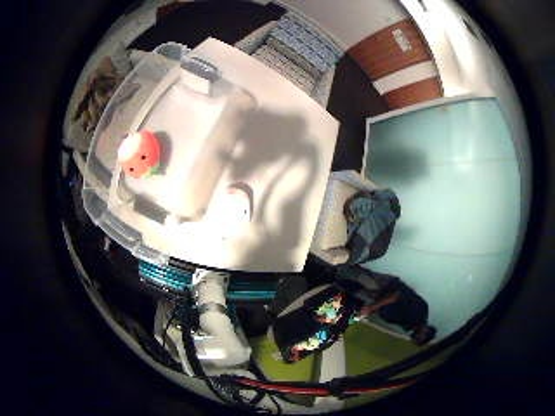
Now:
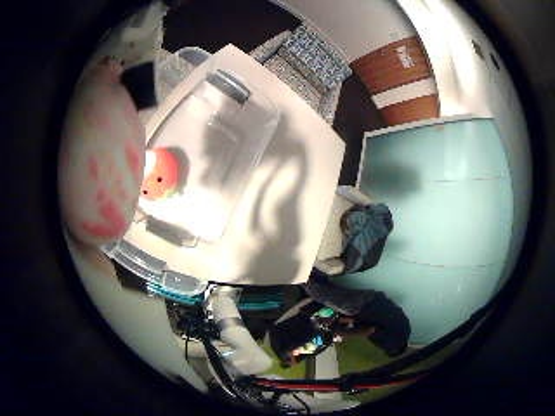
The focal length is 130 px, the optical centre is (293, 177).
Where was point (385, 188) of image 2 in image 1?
[391, 173]
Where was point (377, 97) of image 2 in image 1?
[378, 83]
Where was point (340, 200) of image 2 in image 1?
[343, 186]
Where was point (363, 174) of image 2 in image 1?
[368, 160]
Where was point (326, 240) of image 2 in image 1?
[329, 228]
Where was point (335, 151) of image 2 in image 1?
[327, 130]
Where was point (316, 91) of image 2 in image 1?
[309, 75]
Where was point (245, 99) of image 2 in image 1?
[216, 79]
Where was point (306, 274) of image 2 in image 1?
[300, 262]
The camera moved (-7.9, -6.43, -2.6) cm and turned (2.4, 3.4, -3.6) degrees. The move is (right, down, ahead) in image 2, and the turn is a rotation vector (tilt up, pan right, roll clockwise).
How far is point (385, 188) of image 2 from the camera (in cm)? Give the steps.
Same point in image 1: (391, 173)
Lens distortion: too large to triangulate
Estimated depth ≈ 192.3 cm
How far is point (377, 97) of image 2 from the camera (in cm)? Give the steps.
Same point in image 1: (378, 83)
Lens distortion: too large to triangulate
Estimated depth ≈ 344.4 cm
